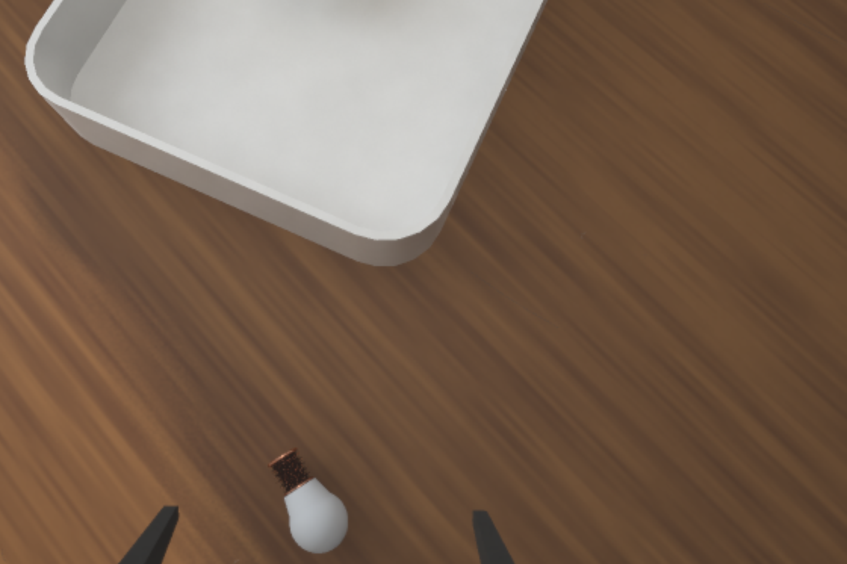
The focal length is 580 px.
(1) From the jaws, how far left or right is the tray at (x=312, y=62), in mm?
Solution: 13 left
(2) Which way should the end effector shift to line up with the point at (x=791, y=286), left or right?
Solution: right
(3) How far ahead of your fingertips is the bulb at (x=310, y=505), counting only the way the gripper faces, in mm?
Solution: 29
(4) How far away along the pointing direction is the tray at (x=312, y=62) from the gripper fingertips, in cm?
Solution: 14
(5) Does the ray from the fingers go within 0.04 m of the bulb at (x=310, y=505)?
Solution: yes
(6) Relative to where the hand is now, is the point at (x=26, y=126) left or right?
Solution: left
